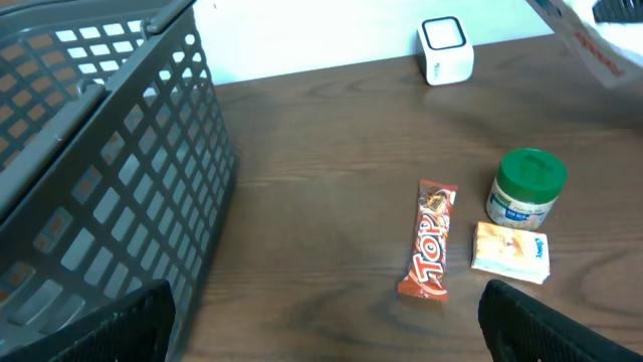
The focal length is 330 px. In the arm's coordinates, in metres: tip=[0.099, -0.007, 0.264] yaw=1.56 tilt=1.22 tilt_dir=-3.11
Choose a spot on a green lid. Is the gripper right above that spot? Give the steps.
Green lid: at (532, 172)
Going straight down, the gripper lands: below the picture
Gap right in the picture ~ 0.211 m
Gap up in the picture ~ 0.216 m
Picture right, in the arm's axes = (cos(yaw), sin(yaw)) = (cos(1.56), sin(1.56)) = (0.011, 1.000)
Picture up, in the arm's axes = (-sin(yaw), cos(yaw)) = (-1.000, 0.011)
Move = gap right * picture right + gap up * picture up = 0.211 * (0.011, 1.000) + 0.216 * (-1.000, 0.011) = (-0.214, 0.213) m
Goal = tip + move = (0.099, -0.007) + (-0.214, 0.213) = (-0.115, 0.206) m
Distance to move = sqrt((-0.214)**2 + 0.213**2) = 0.302 m
Lined up (within 0.02 m)? 0.302 >= 0.02, so no
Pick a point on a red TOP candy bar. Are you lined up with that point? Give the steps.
Red TOP candy bar: at (423, 286)
Going straight down, the gripper lands: below the picture
Gap right in the picture ~ 0.078 m
Gap up in the picture ~ 0.126 m
Picture right, in the arm's axes = (cos(yaw), sin(yaw)) = (cos(1.56), sin(1.56)) = (0.011, 1.000)
Picture up, in the arm's axes = (-sin(yaw), cos(yaw)) = (-1.000, 0.011)
Move = gap right * picture right + gap up * picture up = 0.078 * (0.011, 1.000) + 0.126 * (-1.000, 0.011) = (-0.125, 0.079) m
Goal = tip + move = (0.099, -0.007) + (-0.125, 0.079) = (-0.026, 0.072) m
Distance to move = sqrt((-0.125)**2 + 0.079**2) = 0.148 m
Lined up (within 0.02 m)? 0.148 >= 0.02, so no
